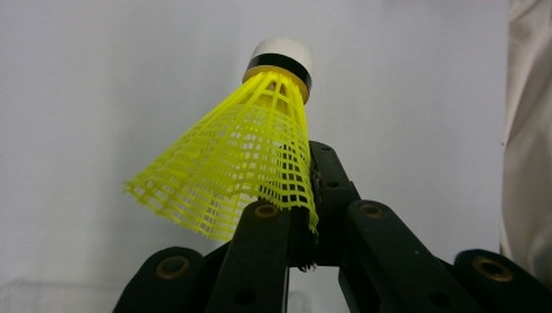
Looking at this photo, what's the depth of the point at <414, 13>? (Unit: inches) Somewhere near 10.1in.
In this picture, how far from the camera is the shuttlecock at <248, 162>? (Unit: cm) It's 8.5cm away.
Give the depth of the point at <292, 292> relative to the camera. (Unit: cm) Approximately 24.2cm.
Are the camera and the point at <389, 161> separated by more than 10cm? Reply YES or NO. YES
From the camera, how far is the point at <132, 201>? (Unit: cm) Its depth is about 23.8cm.
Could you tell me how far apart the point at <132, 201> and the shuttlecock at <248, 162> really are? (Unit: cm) Roughly 19.4cm in a straight line.
